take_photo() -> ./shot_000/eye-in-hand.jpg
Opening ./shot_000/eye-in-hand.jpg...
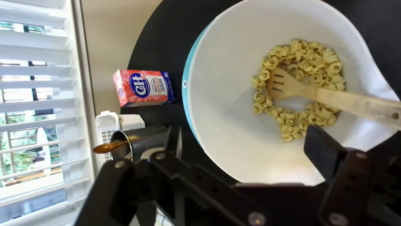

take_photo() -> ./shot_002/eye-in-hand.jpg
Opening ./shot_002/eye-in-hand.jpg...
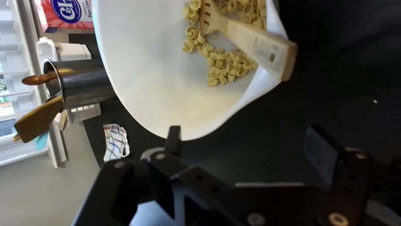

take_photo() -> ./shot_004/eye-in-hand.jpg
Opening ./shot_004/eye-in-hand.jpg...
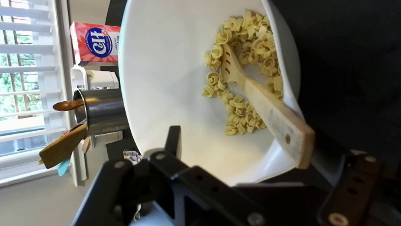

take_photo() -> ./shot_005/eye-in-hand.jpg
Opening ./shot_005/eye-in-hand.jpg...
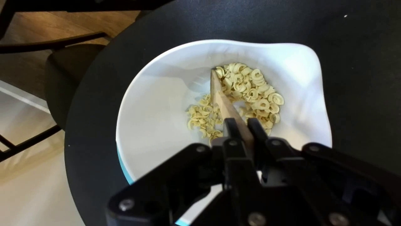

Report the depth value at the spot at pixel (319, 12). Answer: Approximately 0.34m
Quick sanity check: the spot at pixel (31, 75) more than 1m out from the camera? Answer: Yes
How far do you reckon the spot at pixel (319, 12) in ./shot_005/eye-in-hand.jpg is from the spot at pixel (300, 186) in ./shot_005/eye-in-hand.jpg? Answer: Approximately 0.33m
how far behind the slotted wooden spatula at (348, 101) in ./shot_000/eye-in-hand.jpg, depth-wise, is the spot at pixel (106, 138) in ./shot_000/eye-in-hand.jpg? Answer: Approximately 0.61m
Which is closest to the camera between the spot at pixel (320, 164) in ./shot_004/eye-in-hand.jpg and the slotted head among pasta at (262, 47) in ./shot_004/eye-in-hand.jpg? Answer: The spot at pixel (320, 164) in ./shot_004/eye-in-hand.jpg
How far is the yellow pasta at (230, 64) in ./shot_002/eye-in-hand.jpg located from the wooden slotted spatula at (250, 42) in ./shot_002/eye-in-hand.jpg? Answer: Approximately 0.16m
